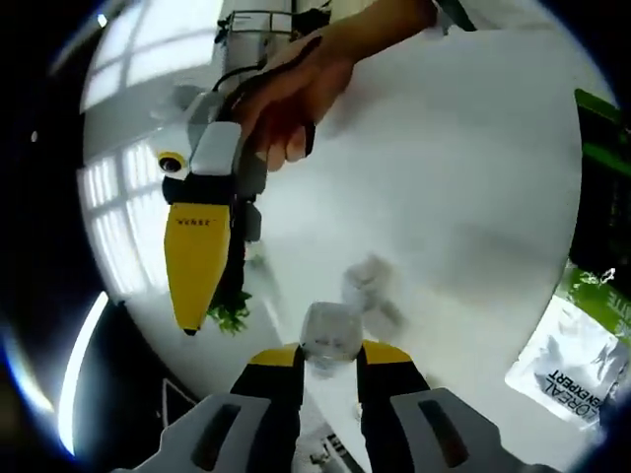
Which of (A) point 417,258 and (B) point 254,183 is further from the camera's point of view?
(A) point 417,258

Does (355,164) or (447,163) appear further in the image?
(355,164)

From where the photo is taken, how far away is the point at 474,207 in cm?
9.1

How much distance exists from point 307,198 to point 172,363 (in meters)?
3.404

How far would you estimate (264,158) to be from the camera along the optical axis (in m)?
0.151

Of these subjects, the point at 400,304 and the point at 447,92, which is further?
the point at 400,304

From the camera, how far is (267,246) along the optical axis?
2.203ft

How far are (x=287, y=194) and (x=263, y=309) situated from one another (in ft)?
8.015

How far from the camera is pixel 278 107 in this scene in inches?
5.44

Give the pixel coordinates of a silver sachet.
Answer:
[572, 370]

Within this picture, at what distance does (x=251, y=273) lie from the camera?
0.847 metres

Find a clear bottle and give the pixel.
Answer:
(328, 336)

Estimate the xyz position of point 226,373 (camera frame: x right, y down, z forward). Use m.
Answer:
(-1.562, 1.950, 2.575)

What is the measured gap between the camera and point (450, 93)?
0.076 metres

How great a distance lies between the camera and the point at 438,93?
8.3 cm

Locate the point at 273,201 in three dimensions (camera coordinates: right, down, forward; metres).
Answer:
(-0.120, -0.109, 0.459)

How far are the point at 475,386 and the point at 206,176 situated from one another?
216 mm

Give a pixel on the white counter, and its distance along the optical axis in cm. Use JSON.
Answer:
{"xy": [463, 168], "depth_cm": 8.9}

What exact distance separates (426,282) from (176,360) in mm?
3406

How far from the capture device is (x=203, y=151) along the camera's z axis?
7.9 cm
